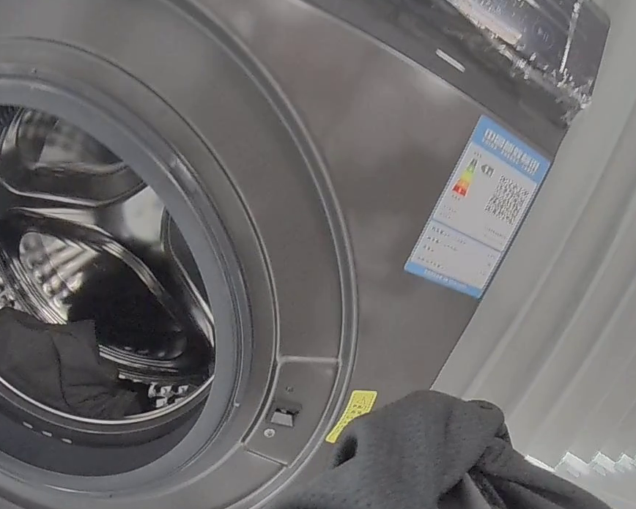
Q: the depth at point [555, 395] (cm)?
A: roughly 93 centimetres
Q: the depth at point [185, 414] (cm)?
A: roughly 32 centimetres
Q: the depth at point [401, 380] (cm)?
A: roughly 26 centimetres
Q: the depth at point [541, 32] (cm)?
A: roughly 19 centimetres
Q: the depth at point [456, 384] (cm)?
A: roughly 85 centimetres
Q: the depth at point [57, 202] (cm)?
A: roughly 49 centimetres
